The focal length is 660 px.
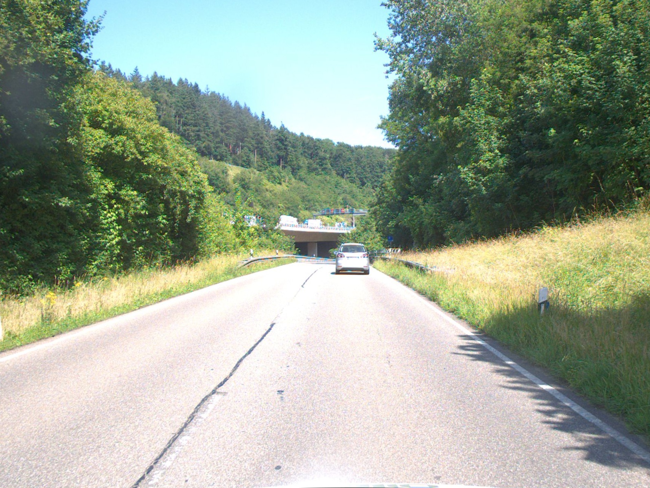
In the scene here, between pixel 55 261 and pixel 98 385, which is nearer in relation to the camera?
pixel 98 385

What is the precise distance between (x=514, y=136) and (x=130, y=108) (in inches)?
929

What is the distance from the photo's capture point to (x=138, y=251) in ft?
76.7

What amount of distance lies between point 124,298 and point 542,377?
11.2 meters

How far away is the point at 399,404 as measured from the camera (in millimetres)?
6330

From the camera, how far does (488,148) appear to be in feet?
120

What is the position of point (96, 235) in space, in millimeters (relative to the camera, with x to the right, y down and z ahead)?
(-6648, -230, 19356)

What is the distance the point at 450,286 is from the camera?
1686 centimetres

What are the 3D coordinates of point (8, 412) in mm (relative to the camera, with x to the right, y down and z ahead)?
(-2846, 1442, 6040)

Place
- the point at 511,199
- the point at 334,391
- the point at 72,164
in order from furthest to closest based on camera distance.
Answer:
the point at 511,199 → the point at 72,164 → the point at 334,391

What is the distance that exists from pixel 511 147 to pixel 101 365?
31553 millimetres

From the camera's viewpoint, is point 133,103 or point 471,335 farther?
point 133,103

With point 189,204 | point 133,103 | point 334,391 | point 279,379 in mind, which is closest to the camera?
point 334,391

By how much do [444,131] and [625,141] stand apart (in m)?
25.7

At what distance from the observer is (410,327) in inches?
478

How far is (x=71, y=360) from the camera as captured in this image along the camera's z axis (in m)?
8.64

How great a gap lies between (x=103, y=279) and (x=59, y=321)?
671 cm

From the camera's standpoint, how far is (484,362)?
28.1ft

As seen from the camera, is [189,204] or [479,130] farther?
[479,130]

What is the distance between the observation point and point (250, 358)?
29.1ft

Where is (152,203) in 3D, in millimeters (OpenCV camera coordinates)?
(-6298, -1397, 24281)

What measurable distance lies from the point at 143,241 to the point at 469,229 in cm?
2523

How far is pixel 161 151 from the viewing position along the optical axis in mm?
23417
